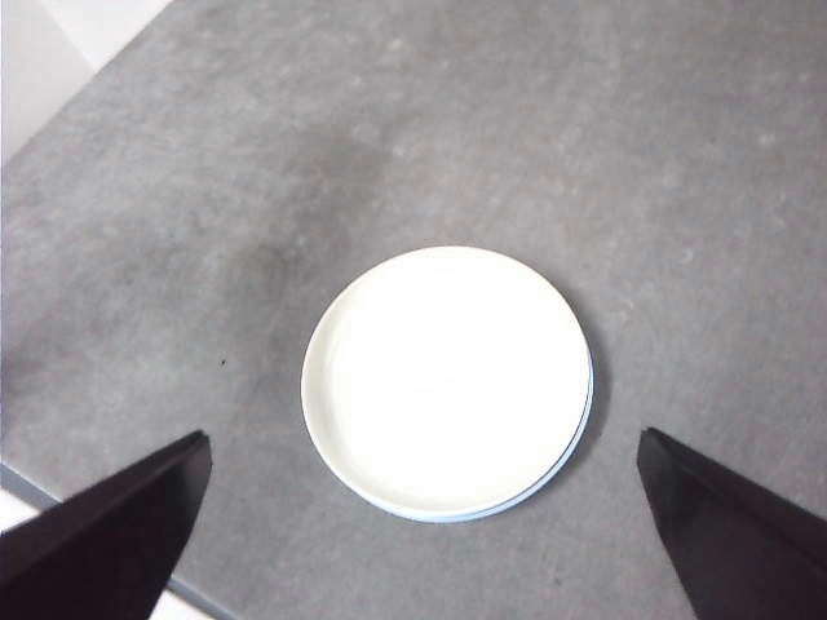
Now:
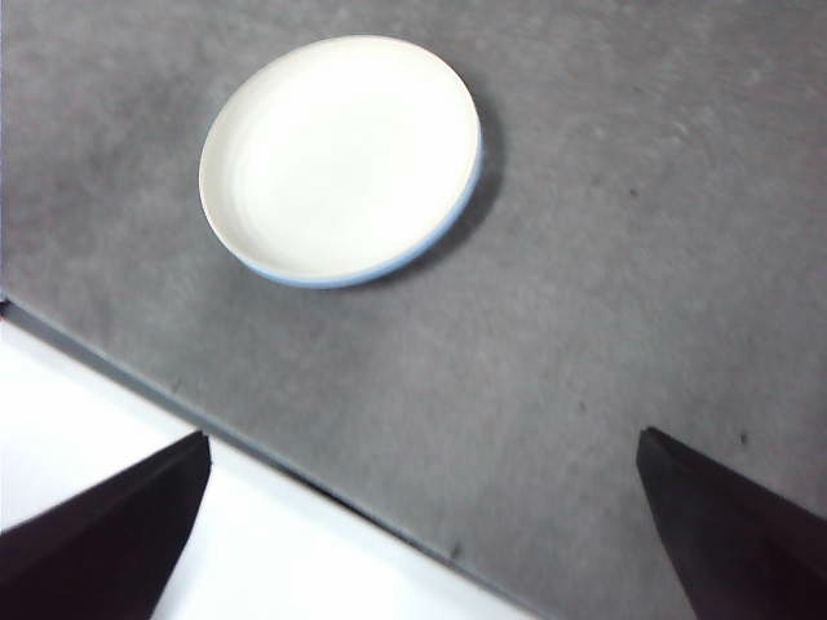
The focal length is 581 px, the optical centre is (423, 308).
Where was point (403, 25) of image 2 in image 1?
[380, 200]
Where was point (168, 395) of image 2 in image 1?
hidden
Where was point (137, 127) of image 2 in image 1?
[137, 294]
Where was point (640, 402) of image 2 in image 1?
[608, 573]
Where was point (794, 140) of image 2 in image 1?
[727, 313]
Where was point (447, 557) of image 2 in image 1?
out of view
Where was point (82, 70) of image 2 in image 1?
[85, 237]
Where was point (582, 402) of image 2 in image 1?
[555, 573]
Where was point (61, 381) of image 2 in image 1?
hidden
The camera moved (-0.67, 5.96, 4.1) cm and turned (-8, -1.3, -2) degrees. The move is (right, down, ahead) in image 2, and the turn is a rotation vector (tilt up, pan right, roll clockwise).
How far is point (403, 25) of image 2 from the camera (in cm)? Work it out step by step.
In image 1: (380, 200)
Lens distortion: small
Without the rotation = (380, 200) rotated by (8, 1.3, 2) degrees = (397, 112)
Shift in y = 112 − 25 = 87 px
Pixels from centre = 112 − 308 = -196 px
Depth = (focal length × move down − pixels from centre × move ahead) ÷ shift = (581 × 5.96 − (-196) × 4.1) ÷ 87 = (3462.76 − (-803.6)) ÷ 87 = 4266.36 ÷ 87 = 49.0 cm
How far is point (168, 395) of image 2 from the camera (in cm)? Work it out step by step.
In image 1: hidden, so can't triangulate
Estimated depth ≈ 39.8 cm
